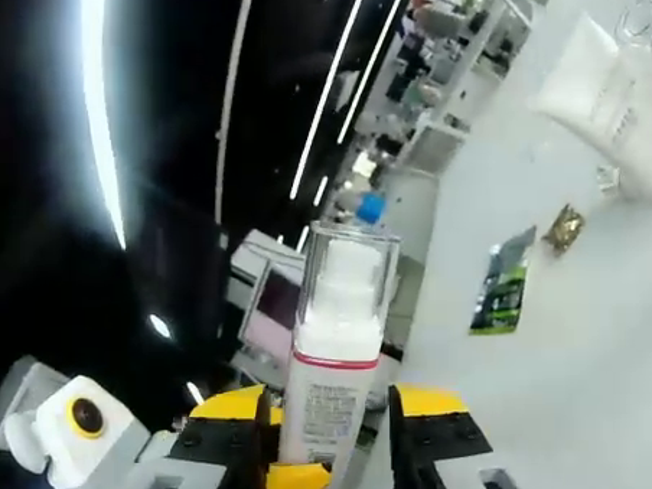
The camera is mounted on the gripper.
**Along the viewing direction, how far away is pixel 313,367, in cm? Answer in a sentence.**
The camera sees pixel 313,367 at a depth of 9 centimetres.

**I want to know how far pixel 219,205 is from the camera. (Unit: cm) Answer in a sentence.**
Measured from the camera, pixel 219,205 is 391 centimetres away.

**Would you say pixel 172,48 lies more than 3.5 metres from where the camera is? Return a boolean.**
False

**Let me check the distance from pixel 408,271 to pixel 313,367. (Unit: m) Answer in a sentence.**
Taking depth into account, pixel 408,271 and pixel 313,367 are 3.68 metres apart.

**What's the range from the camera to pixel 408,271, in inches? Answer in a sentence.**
Pixel 408,271 sits 143 inches from the camera.

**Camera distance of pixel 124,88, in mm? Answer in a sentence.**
The estimated depth of pixel 124,88 from the camera is 1696 millimetres.

